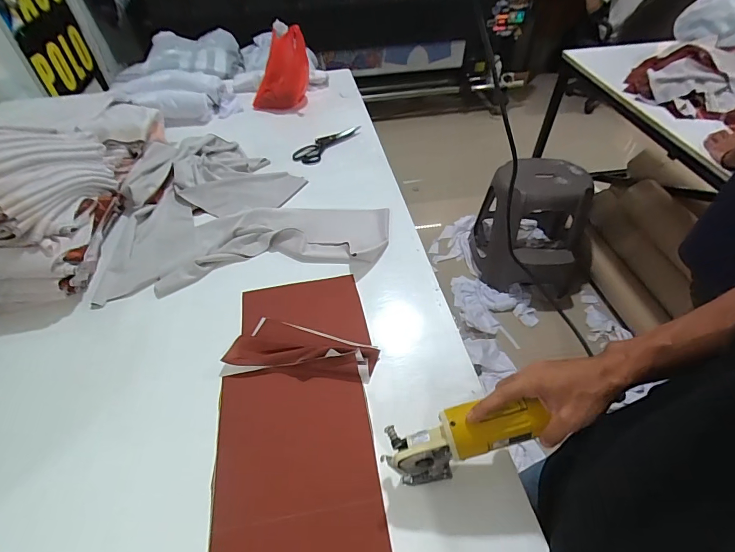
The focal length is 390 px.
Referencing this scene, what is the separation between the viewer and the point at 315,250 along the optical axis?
2.663 ft

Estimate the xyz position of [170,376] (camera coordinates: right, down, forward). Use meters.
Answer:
(-0.322, 0.164, 0.635)

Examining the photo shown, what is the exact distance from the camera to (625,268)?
172.0 cm

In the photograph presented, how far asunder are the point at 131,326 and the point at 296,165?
560mm

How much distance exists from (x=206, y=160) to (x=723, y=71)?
63.42 inches

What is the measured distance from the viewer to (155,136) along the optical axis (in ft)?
3.49

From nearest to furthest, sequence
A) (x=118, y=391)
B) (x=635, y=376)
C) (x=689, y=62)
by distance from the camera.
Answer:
(x=635, y=376) → (x=118, y=391) → (x=689, y=62)

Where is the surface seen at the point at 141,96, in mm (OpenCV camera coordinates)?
(-678, -539, 1164)

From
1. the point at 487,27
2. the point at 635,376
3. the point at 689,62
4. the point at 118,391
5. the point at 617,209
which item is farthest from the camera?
the point at 487,27

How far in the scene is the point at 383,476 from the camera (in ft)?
1.68

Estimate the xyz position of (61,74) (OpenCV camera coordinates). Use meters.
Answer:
(-1.587, -1.046, 2.012)

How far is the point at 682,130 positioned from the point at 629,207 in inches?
19.86

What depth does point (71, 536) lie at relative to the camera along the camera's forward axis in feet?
1.67

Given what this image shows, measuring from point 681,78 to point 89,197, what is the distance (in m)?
1.69

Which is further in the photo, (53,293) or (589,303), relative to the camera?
(589,303)

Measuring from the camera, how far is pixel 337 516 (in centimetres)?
49.9

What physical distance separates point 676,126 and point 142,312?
5.114 feet

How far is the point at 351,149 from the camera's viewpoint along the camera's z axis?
1.08m

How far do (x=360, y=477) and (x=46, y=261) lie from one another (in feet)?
2.09

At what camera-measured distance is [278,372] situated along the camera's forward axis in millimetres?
612

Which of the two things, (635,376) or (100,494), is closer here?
(635,376)

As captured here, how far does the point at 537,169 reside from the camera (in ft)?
5.36

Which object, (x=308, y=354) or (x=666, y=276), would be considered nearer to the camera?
(x=308, y=354)
